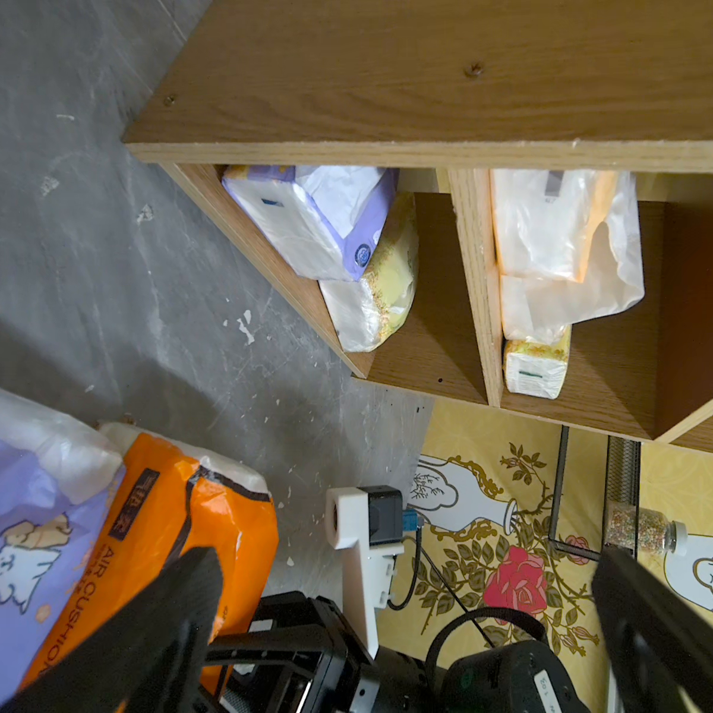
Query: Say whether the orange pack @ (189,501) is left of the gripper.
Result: Yes
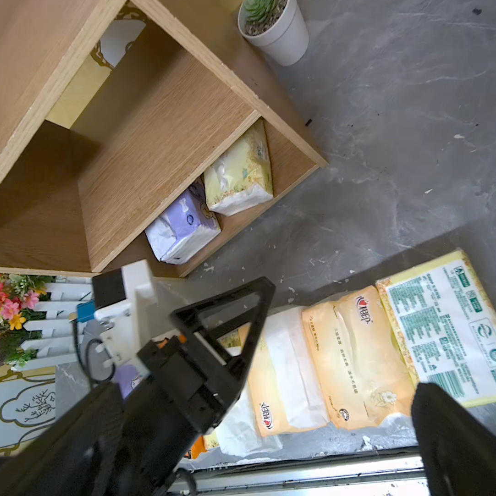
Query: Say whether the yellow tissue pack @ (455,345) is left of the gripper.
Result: No
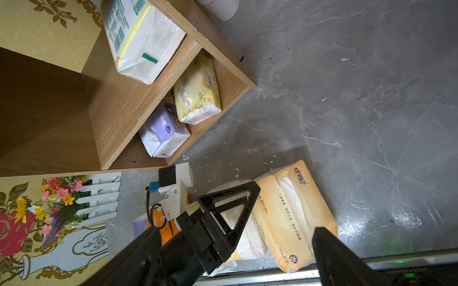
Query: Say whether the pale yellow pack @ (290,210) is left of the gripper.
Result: No
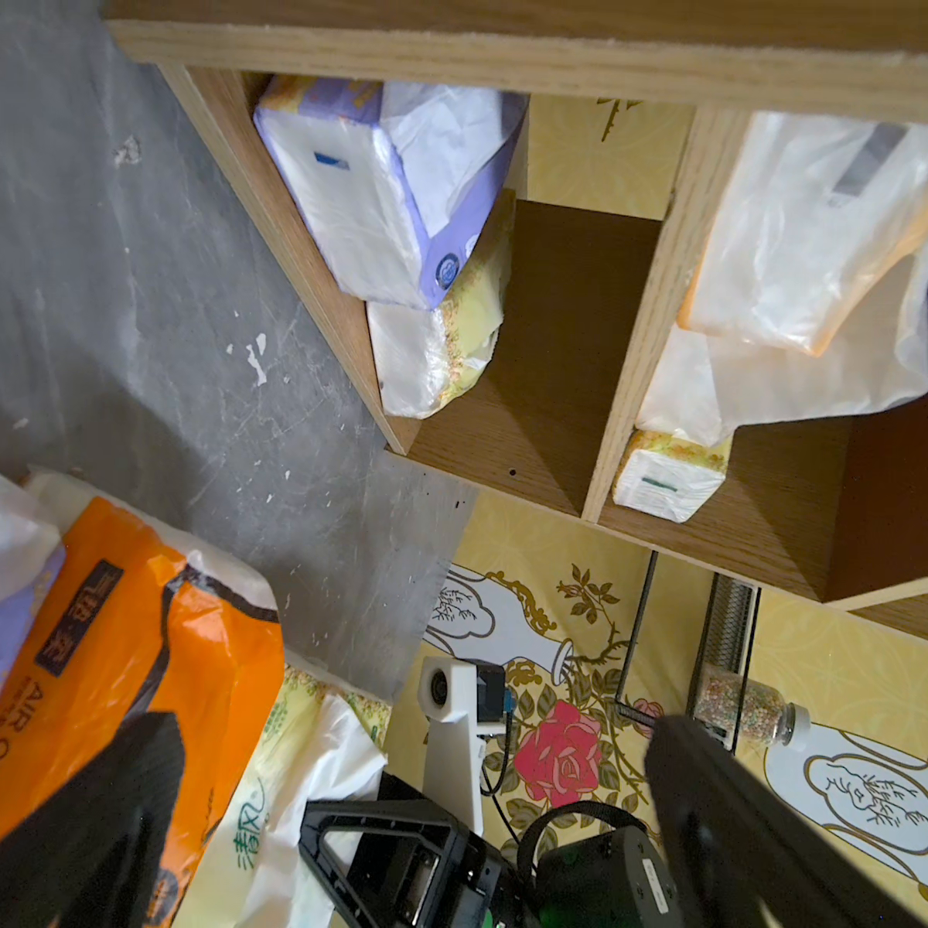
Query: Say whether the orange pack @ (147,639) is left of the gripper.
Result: Yes
